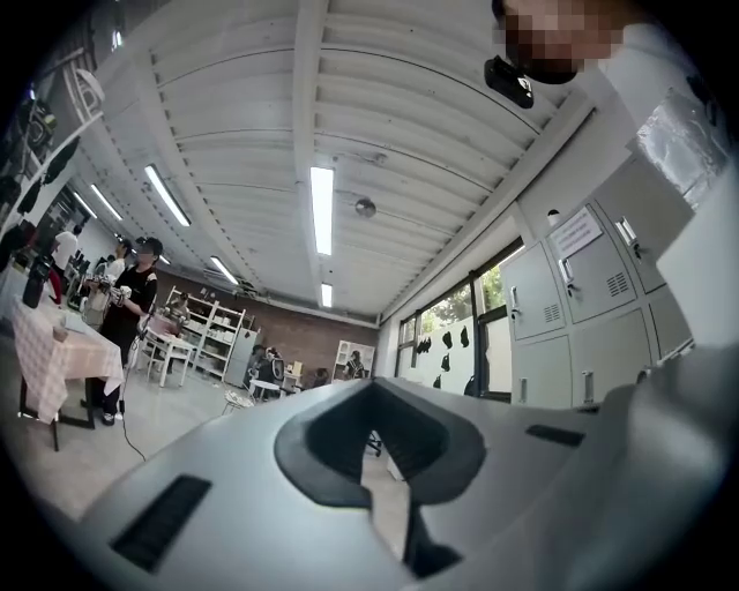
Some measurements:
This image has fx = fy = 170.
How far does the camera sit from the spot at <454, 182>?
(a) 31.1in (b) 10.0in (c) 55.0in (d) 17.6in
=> c
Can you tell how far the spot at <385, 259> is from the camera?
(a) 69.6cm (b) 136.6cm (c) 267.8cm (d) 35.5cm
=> c
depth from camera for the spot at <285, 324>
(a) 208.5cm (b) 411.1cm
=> b
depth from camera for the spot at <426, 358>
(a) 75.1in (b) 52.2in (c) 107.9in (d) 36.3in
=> c
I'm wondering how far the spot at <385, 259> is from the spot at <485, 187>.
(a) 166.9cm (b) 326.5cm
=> a
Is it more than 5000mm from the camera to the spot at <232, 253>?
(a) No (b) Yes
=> a
